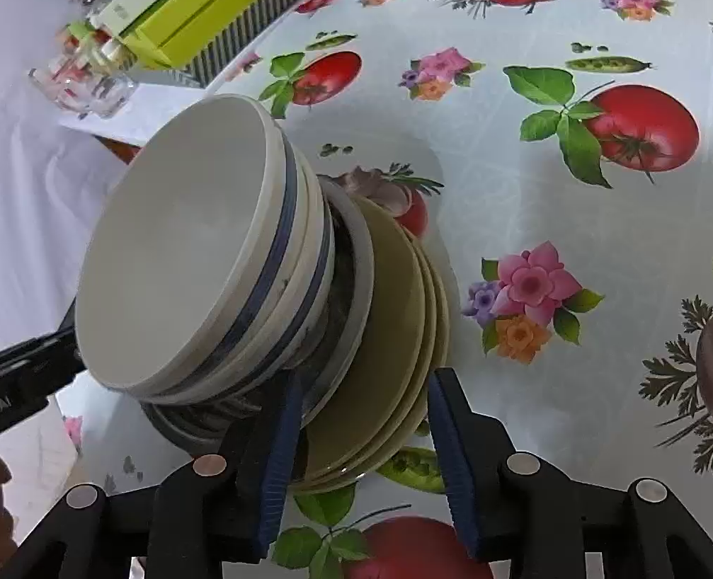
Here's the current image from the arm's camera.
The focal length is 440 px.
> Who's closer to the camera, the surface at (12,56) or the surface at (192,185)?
The surface at (192,185).
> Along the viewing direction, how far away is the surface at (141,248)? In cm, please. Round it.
16 cm.
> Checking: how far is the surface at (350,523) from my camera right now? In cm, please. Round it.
17 cm.
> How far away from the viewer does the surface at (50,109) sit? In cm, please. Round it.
79 cm.
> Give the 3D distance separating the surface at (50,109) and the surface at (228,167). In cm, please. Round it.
102 cm.
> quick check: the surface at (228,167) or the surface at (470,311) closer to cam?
The surface at (228,167).
